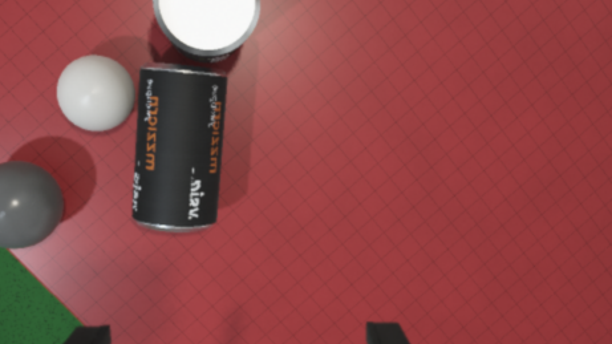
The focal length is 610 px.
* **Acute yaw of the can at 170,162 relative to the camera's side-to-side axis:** 85°
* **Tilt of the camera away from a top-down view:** 12°
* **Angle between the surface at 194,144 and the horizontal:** 21°
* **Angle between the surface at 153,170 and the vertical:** 59°
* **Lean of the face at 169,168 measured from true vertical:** 81°
